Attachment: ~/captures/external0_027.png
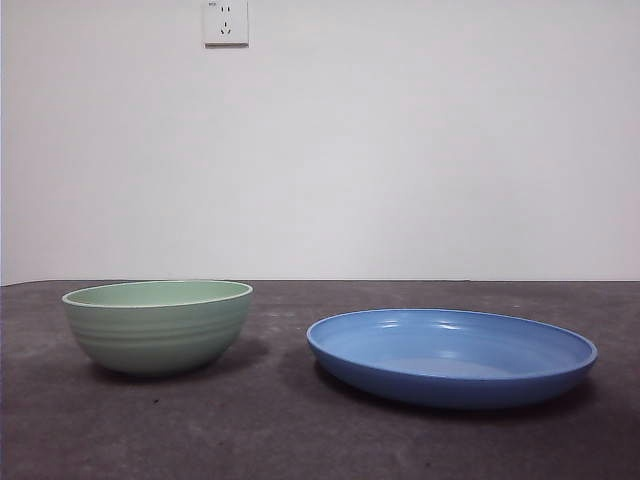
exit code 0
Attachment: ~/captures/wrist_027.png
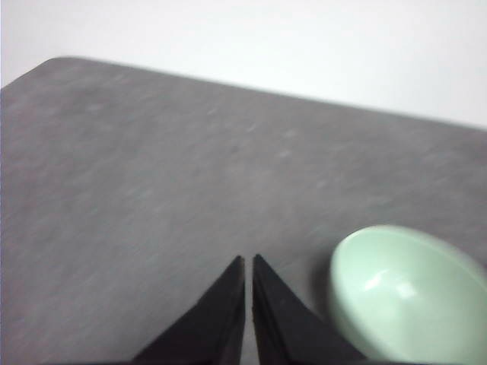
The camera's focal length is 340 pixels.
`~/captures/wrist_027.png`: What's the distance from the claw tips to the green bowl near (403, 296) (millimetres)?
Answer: I'd put it at 242 mm.
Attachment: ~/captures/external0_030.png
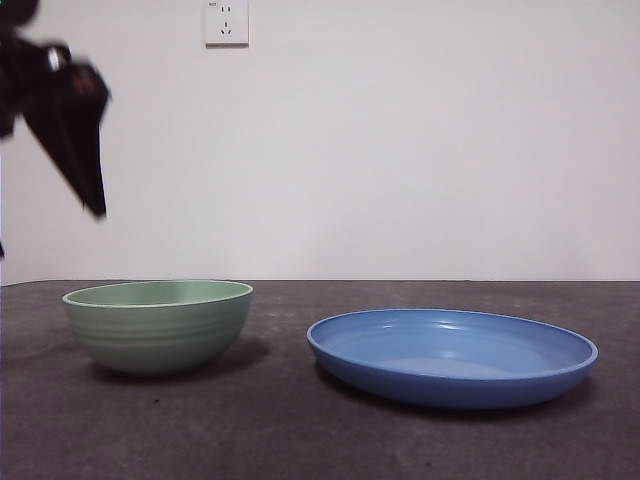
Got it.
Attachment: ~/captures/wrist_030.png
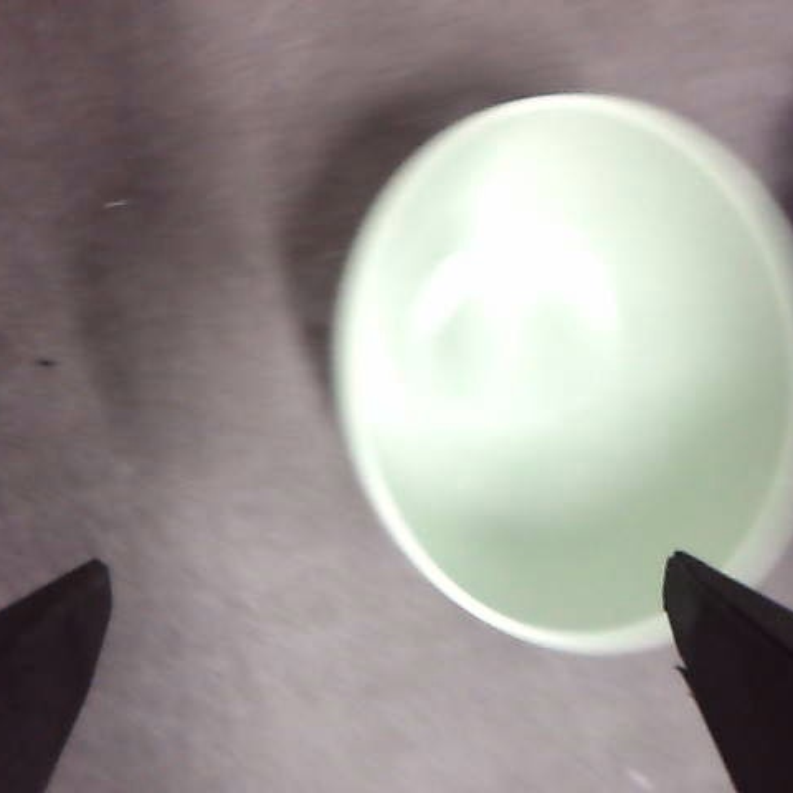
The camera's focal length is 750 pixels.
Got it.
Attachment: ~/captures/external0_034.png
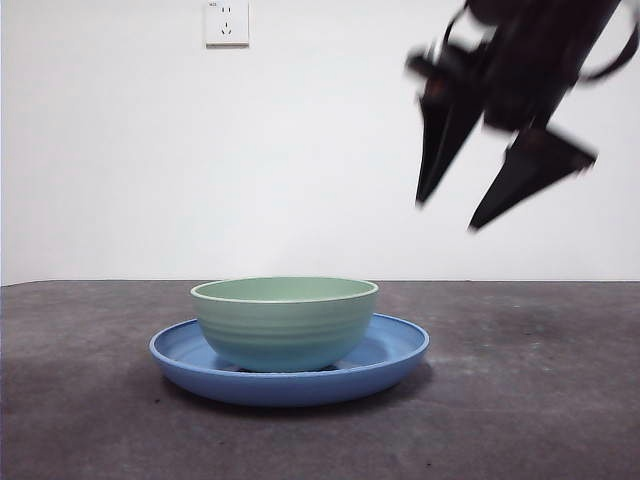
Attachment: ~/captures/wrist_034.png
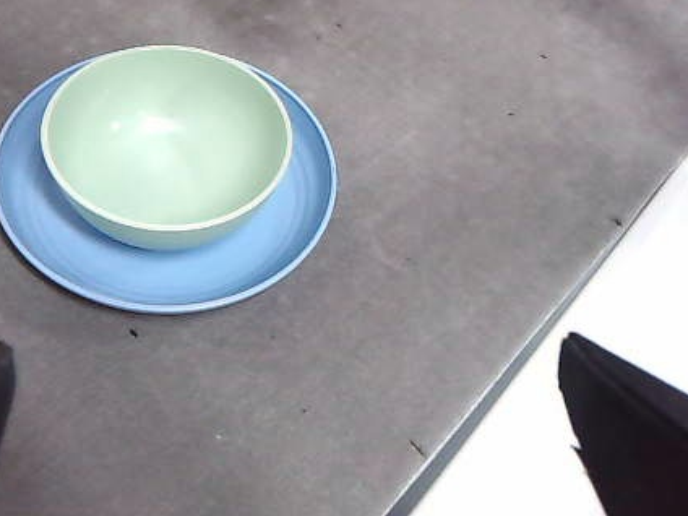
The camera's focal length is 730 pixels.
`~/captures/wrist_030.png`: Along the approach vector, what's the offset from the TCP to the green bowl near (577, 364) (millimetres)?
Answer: 123 mm from the fingertips.
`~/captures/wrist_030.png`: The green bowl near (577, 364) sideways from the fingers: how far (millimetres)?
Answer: 58 mm to the right or so.
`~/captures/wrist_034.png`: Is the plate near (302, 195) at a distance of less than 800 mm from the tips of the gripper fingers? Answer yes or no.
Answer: yes
